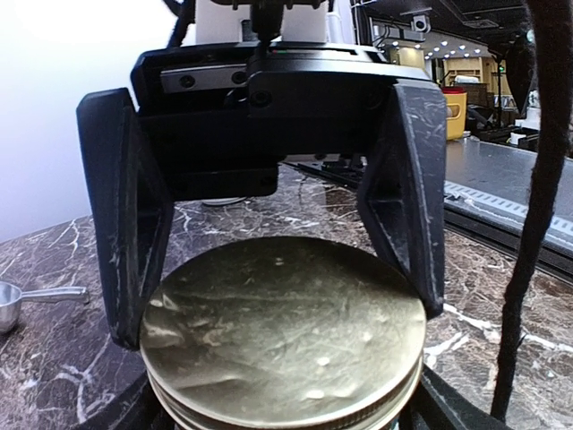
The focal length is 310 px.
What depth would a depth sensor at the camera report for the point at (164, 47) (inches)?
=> Close to 19.7 inches.
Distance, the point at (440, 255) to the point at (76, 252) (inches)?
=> 15.5 inches or so.
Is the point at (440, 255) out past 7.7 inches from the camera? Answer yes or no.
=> no
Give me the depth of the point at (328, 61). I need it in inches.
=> The depth is 3.9 inches.
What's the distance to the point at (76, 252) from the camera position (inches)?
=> Looks like 13.0 inches.
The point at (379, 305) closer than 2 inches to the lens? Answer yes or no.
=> no
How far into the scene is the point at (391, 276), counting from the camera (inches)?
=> It's about 3.6 inches away.
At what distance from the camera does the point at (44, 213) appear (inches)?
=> 19.4 inches or so.
